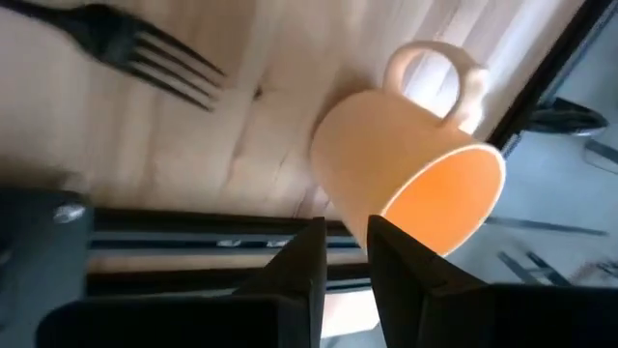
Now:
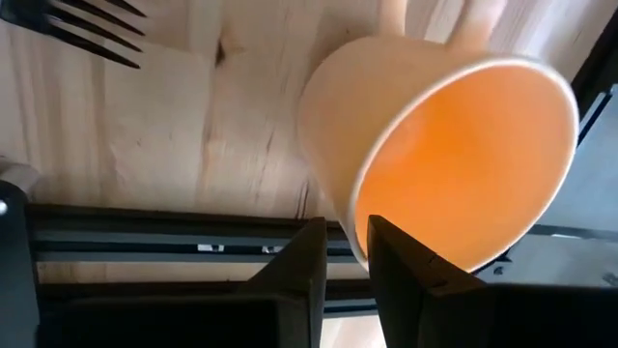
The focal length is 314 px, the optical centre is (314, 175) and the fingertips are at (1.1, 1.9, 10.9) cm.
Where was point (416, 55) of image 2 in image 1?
[417, 126]
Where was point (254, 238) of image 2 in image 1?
[264, 235]
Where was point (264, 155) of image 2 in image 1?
[277, 169]
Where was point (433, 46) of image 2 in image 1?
[430, 120]
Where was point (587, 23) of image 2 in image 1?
[512, 83]
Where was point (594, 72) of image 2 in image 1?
[513, 117]
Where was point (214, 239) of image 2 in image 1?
[232, 236]
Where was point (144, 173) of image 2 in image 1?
[178, 181]
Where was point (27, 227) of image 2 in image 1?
[88, 229]
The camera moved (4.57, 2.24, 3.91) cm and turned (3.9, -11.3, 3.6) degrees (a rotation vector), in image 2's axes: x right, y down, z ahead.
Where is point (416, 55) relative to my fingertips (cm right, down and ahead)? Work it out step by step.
Match in image 1: (417, 126)
Lens distortion: small
Without the rotation = (417, 126) rotated by (-3.9, 11.3, -3.6) degrees = (487, 135)
Disparity in y = 135 − 55 = 80 px
Pixels from centre = 135 − 175 = -40 px
Depth = (focal length × move down − pixels from centre × move ahead) / disparity = (314 × 2.24 − (-40) × 3.91) / 80 = (703.36 − (-156.4)) / 80 = 859.76 / 80 = 10.7 cm
Right of the camera = (x − centre x) × depth / focal length = (416 − 314) × 10.7 / 314 = 3.5 cm
Down from the camera = (y − centre y) × depth / focal length = (55 − 175) × 10.7 / 314 = -4.1 cm
Offset = (right, down, depth) − fingertips = (3.5, -4.1, 10.7) − (1.1, 1.9, 10.9) = (2.4, -6.0, -0.2) cm
Between the fingers? no
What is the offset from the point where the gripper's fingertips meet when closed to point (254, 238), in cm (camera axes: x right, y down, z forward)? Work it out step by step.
Match in image 1: (264, 235)
Lens distortion: small
Without the rotation = (264, 235) rotated by (-3.9, 11.3, -3.6) degrees = (331, 258)
Disparity in x = 331 − 254 = 77 px
Pixels from centre = 331 − 314 = 17 px
Depth = (focal length × move right − pixels from centre × move ahead) / disparity = (314 × 4.57 − 17 × 3.91) / 77 = (1434.98 − 66.47) / 77 = 1368.51 / 77 = 17.8 cm
Right of the camera = (x − centre x) × depth / focal length = (254 − 314) × 17.8 / 314 = -3.4 cm
Down from the camera = (y − centre y) × depth / focal length = (238 − 175) × 17.8 / 314 = 3.6 cm
Offset = (right, down, depth) − fingertips = (-3.4, 3.6, 17.8) − (1.1, 1.9, 10.9) = (-4.5, 1.7, 6.9) cm
Between the fingers? no
